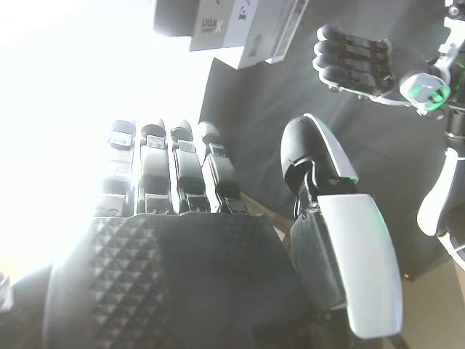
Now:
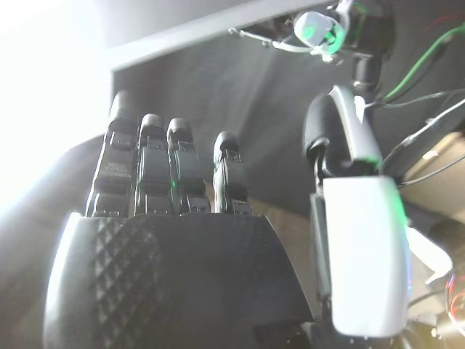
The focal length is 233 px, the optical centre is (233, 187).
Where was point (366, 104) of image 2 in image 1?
[462, 157]
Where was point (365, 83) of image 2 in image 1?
[459, 137]
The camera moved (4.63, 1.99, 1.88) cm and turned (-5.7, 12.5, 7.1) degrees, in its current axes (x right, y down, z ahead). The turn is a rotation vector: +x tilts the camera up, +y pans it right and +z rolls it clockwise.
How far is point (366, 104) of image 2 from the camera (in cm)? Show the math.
Same point in image 1: (462, 157)
Lens distortion: too large to triangulate
Estimated depth: about 43.5 cm
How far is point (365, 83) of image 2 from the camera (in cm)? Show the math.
Same point in image 1: (459, 137)
Lens distortion: too large to triangulate
Estimated depth: about 40.7 cm
